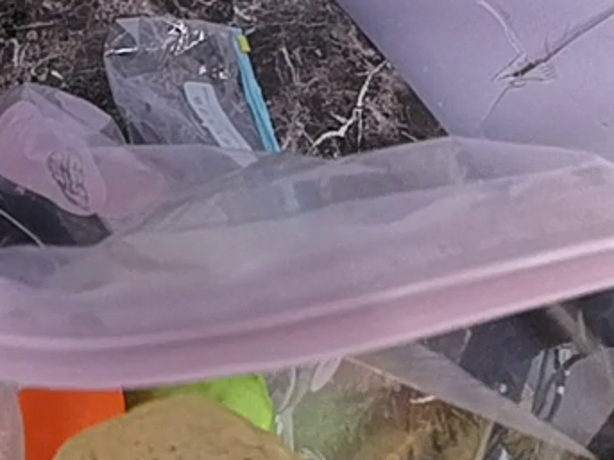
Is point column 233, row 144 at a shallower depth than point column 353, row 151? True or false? true
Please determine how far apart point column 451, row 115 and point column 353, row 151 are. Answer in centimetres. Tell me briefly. Around 25.3cm.
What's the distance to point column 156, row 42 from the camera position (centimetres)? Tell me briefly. Close to 44.5cm.
